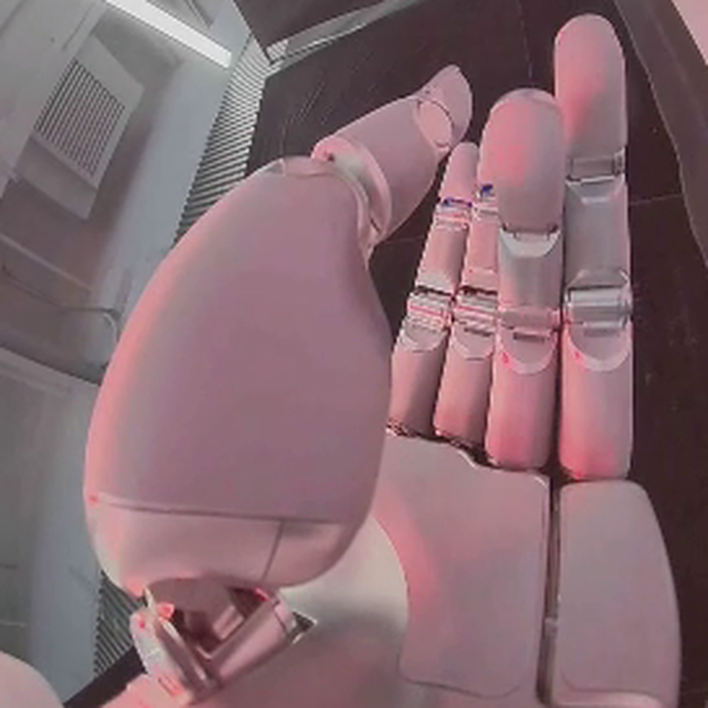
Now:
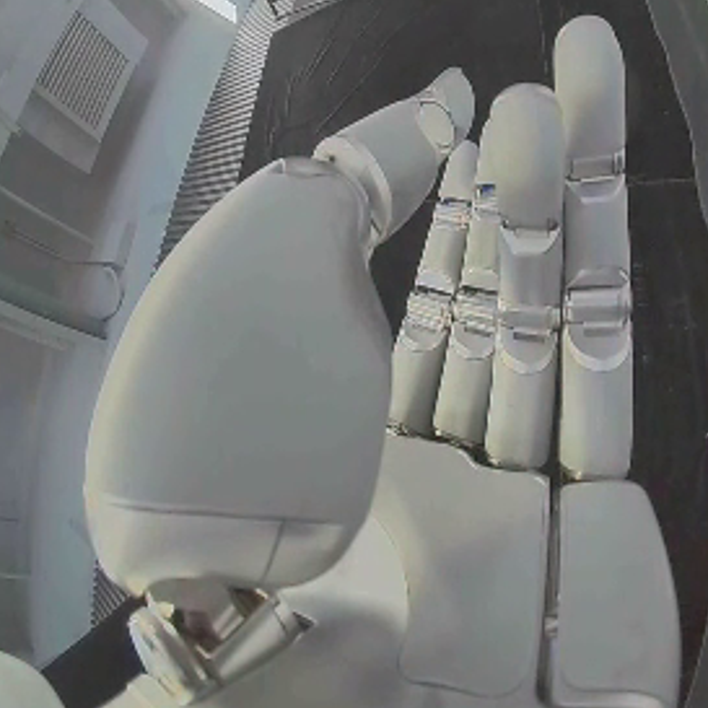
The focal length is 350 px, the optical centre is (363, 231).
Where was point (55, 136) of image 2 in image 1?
[53, 182]
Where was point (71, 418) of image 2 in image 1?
[70, 465]
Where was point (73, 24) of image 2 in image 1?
[70, 71]
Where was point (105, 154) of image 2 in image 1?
[102, 200]
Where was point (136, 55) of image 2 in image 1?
[132, 102]
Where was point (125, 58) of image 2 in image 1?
[122, 105]
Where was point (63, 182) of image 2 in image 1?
[61, 228]
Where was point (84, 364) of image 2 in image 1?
[82, 408]
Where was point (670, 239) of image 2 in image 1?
[664, 256]
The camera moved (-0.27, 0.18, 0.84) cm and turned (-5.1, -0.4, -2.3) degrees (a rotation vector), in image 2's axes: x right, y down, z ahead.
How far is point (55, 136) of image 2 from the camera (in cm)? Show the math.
Match in image 1: (53, 182)
Lens distortion: too large to triangulate
Depth by eye ≈ 131.0 cm
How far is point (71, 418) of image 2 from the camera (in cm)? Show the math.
Match in image 1: (70, 465)
Lens distortion: too large to triangulate
Depth by eye ≈ 109.4 cm
